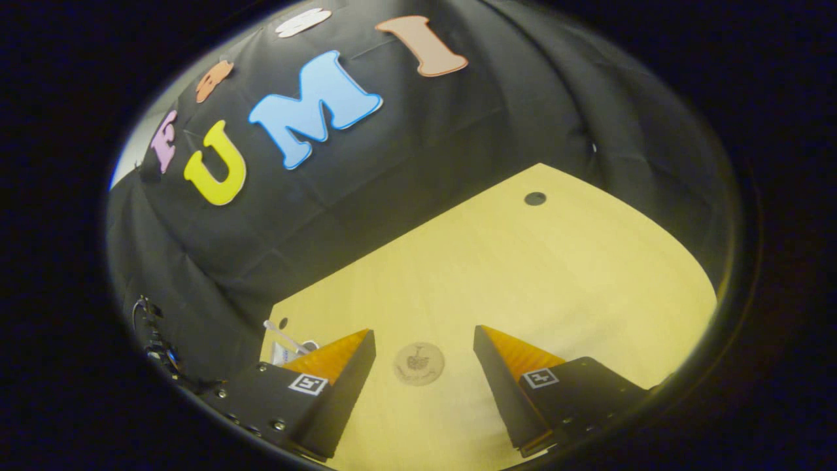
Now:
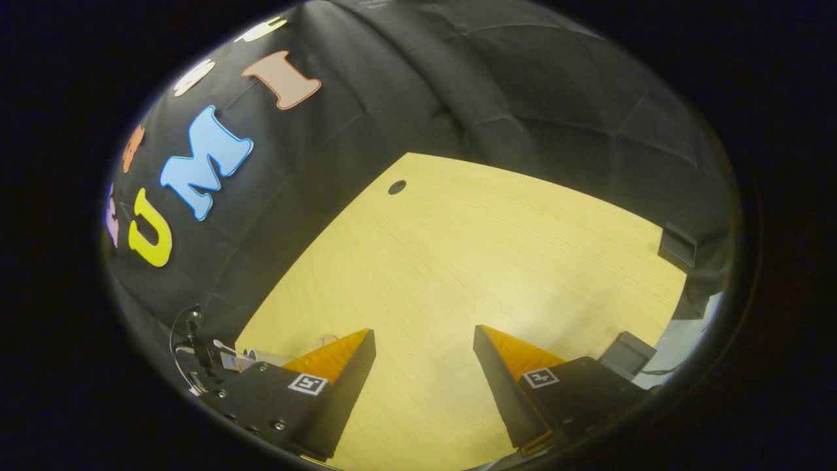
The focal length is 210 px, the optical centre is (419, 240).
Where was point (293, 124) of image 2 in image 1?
[433, 95]
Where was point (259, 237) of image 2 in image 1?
[355, 204]
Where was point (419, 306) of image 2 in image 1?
[564, 340]
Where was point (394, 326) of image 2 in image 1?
hidden
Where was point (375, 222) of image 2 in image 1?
[512, 229]
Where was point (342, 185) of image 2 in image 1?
[468, 176]
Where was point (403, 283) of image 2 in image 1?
[550, 311]
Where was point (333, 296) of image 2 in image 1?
[449, 300]
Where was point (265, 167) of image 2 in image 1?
[390, 131]
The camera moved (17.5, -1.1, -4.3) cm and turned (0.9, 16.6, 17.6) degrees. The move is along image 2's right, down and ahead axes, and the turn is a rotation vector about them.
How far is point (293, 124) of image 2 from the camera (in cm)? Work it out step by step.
In image 1: (433, 95)
Lens distortion: too large to triangulate
Depth by eye ~ 49.9 cm
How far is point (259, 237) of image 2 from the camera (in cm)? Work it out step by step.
In image 1: (355, 204)
Lens distortion: too large to triangulate
Depth by eye ~ 60.9 cm
